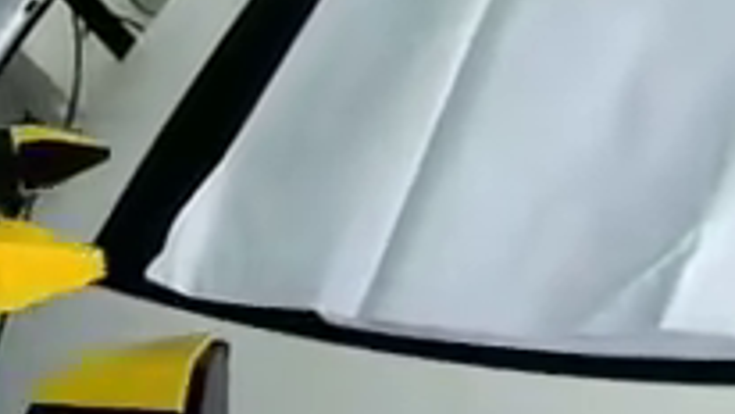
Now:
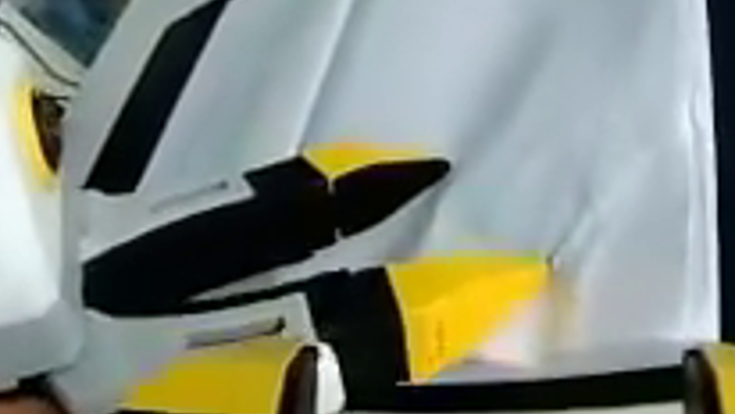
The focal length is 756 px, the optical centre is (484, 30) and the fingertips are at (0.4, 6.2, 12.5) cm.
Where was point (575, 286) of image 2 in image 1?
[675, 287]
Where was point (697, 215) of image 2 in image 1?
out of view
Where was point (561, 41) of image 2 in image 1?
[680, 97]
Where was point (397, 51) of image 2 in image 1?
[528, 72]
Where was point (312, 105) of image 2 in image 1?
[446, 99]
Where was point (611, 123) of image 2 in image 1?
[719, 171]
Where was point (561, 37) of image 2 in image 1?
[680, 94]
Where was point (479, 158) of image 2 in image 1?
[601, 179]
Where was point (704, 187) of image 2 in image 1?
out of view
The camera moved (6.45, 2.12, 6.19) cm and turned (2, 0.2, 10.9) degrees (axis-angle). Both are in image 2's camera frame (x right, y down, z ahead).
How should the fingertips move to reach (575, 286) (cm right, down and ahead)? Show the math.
In image 1: (675, 287)
Lens distortion: too large to triangulate
Depth by eye ≈ 19.4 cm
Right of the camera ≈ 2.4 cm
Down from the camera ≈ 6.9 cm
From the fingertips = (right, down, depth) - fingertips = (2.4, 6.9, 19.4) - (0.4, 6.2, 12.5) = (2.0, 0.7, 6.9) cm
Would the fingertips close on that exact spot? no
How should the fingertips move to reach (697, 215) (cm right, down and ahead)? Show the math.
In image 1: out of view, so can't triangulate
Depth by eye ≈ 18.7 cm
Right of the camera ≈ 5.5 cm
Down from the camera ≈ 4.8 cm
From the fingertips = (right, down, depth) - fingertips = (5.5, 4.8, 18.7) - (0.4, 6.2, 12.5) = (5.1, -1.4, 6.2) cm
Would the fingertips close on that exact spot? no
